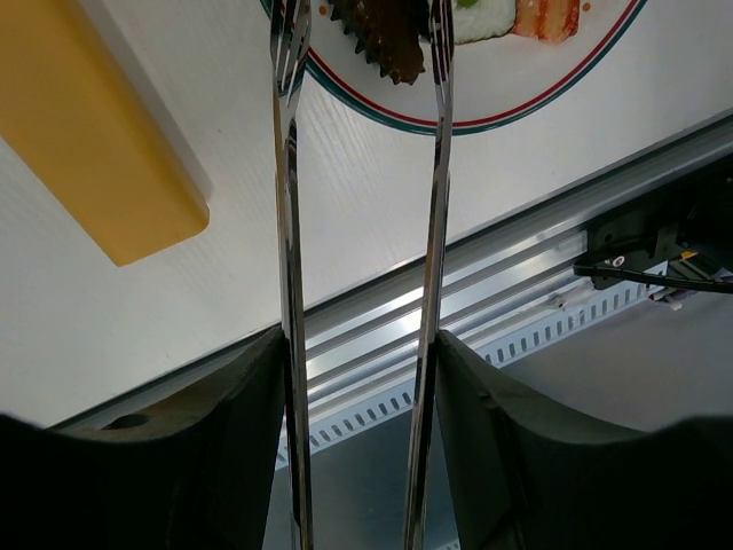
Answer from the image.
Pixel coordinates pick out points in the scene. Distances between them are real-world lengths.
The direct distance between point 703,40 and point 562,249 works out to 147mm.
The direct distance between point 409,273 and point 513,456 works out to 241mm.
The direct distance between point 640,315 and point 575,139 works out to 217mm.
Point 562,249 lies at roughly 331mm from the camera.
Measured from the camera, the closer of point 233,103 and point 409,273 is point 233,103.
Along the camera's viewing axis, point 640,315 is 408mm out.
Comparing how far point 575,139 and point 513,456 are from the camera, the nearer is point 513,456.
